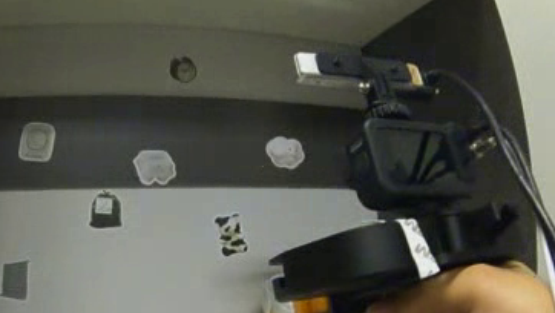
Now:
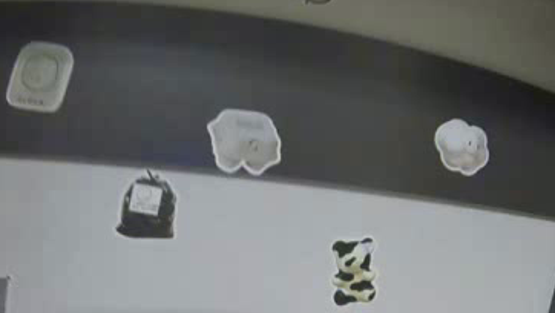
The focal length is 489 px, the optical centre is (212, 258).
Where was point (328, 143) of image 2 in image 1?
[203, 162]
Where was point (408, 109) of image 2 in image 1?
[250, 135]
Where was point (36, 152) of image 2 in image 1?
[35, 186]
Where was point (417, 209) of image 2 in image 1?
[262, 193]
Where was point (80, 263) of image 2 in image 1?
[68, 247]
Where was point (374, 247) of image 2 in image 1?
[240, 219]
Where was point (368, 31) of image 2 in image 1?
[218, 95]
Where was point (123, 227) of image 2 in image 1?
[92, 223]
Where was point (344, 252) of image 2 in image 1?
[222, 223]
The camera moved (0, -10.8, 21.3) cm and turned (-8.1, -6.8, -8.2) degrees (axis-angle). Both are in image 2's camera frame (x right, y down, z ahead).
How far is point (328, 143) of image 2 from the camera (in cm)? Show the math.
Same point in image 1: (203, 162)
Lens distortion: too large to triangulate
Depth by eye ~ 29.3 cm
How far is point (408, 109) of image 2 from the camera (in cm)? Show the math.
Same point in image 1: (250, 135)
Lens distortion: too large to triangulate
Depth by eye ~ 29.3 cm
